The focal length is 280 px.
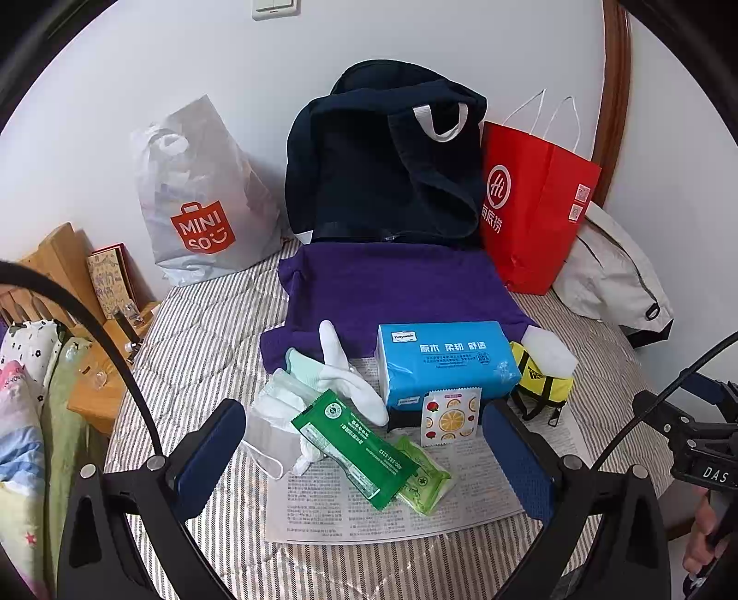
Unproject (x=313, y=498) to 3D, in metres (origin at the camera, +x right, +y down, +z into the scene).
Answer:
(-0.049, 0.169, 0.229)

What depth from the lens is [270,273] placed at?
1.558 ft

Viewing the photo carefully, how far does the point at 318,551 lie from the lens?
0.628ft

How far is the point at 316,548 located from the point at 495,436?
8.28 inches

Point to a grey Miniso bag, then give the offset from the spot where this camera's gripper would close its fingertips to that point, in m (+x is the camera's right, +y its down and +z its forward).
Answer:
[202,203], offset (-0.228, -0.199, 0.196)

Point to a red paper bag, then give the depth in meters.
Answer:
[535,203], 0.350 meters

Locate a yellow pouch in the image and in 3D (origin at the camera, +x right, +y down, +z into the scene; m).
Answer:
(544,383), at (0.233, 0.081, 0.308)

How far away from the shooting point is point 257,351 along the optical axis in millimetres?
356

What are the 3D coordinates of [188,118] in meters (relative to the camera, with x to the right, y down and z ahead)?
(-0.209, -0.240, 0.222)

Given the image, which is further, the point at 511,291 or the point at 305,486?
the point at 511,291

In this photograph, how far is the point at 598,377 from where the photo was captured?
1.103 ft

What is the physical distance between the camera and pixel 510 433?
84 mm

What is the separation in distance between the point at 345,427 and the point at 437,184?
0.381m

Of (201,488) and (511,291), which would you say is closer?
(201,488)

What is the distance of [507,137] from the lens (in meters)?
0.374

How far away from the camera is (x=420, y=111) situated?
0.314 metres

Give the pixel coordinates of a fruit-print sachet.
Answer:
(449,418)

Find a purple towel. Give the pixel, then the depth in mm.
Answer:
(391, 286), 451 mm

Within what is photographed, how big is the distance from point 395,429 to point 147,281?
2.456 feet

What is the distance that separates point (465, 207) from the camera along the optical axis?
448 mm

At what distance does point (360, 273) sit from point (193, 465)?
0.425 meters

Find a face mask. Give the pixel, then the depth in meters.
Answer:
(271, 429), 0.279 meters

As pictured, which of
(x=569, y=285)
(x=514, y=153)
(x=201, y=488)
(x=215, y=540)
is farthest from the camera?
(x=569, y=285)
